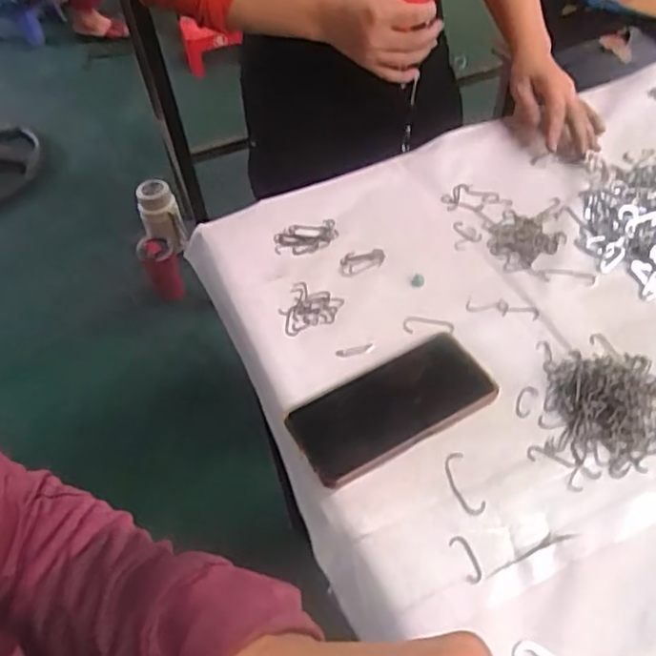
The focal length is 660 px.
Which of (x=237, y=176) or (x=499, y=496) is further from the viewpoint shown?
(x=237, y=176)

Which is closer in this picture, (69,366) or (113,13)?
(69,366)

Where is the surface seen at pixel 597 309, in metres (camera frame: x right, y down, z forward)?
(0.247, -0.017, 0.604)

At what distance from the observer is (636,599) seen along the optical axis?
44.4 centimetres

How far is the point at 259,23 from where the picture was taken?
718 mm

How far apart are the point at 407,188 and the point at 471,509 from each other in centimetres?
37.5

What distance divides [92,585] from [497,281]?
1.484 feet

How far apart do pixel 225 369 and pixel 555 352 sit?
107.9 cm

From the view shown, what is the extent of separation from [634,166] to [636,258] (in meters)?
0.152

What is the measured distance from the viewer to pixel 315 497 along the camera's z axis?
0.518m

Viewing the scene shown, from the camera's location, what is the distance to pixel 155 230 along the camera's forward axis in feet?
5.633

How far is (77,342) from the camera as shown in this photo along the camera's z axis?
1716 mm

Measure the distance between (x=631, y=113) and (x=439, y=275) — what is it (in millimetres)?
358

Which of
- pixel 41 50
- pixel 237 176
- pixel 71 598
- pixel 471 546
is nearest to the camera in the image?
pixel 71 598

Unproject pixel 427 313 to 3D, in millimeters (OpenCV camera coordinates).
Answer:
(93, -14, 612)

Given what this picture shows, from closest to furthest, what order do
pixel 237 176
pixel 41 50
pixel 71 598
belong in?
pixel 71 598
pixel 237 176
pixel 41 50

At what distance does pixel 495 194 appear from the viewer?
2.327ft

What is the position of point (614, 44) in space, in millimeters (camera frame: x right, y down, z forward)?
(441, -437, 1013)

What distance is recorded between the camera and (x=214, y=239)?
696mm

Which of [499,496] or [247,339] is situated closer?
[499,496]

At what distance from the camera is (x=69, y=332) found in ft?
5.702

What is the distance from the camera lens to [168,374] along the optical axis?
160.4 cm

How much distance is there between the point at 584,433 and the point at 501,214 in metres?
0.265
